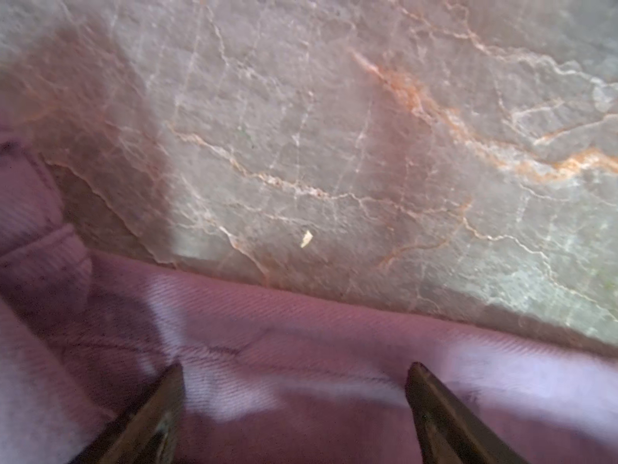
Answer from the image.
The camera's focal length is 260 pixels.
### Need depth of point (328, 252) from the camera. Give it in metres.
0.102 m

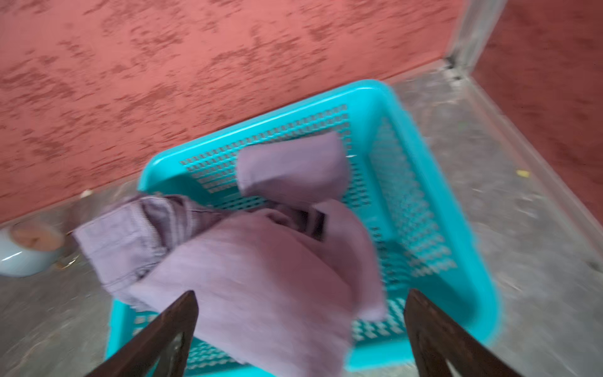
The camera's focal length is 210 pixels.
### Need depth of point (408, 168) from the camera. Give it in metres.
0.223 m

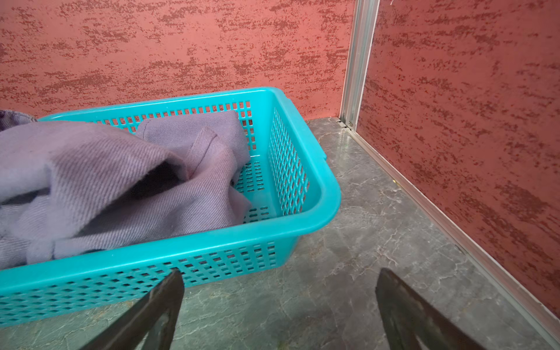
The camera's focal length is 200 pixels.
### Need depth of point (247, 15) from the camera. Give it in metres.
0.354 m

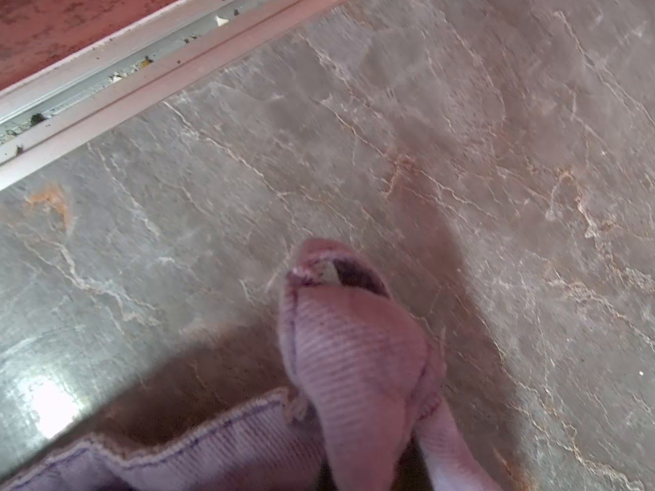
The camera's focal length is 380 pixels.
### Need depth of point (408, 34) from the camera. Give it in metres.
0.176 m

